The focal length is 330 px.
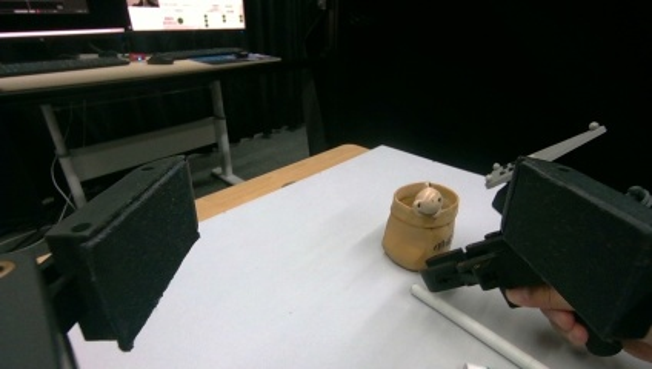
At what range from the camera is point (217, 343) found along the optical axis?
0.295 metres

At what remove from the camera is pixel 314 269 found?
38.5 cm

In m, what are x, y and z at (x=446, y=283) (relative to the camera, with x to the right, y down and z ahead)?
(0.113, 0.092, 0.307)

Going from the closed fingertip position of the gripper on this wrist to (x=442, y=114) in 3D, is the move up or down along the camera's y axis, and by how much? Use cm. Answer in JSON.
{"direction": "up", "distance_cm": 23.6}

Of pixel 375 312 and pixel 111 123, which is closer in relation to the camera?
pixel 375 312

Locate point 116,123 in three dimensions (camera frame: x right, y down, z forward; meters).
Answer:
(-1.189, -0.344, 1.888)

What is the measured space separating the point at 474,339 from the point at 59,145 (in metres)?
1.681

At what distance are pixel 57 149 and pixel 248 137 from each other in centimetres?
139.7

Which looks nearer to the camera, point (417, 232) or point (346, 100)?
point (417, 232)

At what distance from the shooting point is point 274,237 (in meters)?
0.439

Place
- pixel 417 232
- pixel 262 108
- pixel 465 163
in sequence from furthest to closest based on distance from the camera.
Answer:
pixel 262 108 → pixel 465 163 → pixel 417 232

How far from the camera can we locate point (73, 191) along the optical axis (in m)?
1.479

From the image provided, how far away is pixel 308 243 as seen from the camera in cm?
42.8

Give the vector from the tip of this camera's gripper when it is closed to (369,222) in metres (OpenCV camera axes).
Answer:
(0.054, 0.047, 0.361)

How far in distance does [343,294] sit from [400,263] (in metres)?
0.078

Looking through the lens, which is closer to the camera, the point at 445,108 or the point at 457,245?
the point at 457,245

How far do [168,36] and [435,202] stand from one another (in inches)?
83.19

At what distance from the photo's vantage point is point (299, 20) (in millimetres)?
2661

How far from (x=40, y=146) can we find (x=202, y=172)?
0.840 metres

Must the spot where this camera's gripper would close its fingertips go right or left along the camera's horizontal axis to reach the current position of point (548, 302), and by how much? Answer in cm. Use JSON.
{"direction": "right", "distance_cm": 15.8}

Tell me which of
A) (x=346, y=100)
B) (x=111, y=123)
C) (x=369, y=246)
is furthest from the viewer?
(x=111, y=123)

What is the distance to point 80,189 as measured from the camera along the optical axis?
1.494 metres

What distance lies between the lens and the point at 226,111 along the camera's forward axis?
8.017 ft

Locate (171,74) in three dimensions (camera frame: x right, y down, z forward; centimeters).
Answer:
(-52.9, -37.8, 114.5)

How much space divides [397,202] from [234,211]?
0.248 m

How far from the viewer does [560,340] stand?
0.987ft

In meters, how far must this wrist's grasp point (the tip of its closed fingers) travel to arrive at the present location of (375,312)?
0.251
